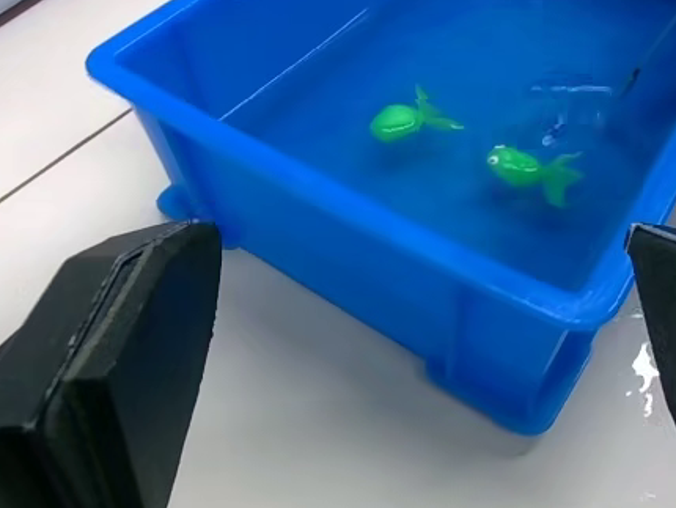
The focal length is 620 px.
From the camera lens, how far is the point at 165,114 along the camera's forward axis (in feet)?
0.668

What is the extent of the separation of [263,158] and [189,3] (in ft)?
0.302

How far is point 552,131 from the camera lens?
0.266 m

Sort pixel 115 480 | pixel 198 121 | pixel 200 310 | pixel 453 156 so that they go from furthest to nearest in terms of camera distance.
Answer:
pixel 453 156, pixel 198 121, pixel 200 310, pixel 115 480

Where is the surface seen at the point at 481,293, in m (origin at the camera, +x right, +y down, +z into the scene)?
(0.039, 0.011, 0.166)

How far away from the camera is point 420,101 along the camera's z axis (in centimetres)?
28.2

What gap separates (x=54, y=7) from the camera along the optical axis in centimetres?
42.0

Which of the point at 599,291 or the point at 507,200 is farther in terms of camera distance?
the point at 507,200

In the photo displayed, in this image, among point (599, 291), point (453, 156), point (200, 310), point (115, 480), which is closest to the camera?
point (115, 480)

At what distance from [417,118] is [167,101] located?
11.2cm

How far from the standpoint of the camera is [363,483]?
200 mm

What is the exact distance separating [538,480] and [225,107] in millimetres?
200

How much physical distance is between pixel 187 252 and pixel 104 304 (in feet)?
0.054

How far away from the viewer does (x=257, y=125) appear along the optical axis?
289mm

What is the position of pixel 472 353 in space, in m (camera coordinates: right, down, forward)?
(0.043, 0.032, 0.194)

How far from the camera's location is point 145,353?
0.066 meters

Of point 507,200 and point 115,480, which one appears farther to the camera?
point 507,200

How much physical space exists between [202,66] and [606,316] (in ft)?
0.624

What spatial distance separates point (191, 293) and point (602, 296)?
0.356 ft

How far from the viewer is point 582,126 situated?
0.872 feet

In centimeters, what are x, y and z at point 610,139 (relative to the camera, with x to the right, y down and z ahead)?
(12.0, -5.1, 26.0)

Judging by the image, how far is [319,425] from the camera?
0.214 meters

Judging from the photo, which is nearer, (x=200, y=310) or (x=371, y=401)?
(x=200, y=310)
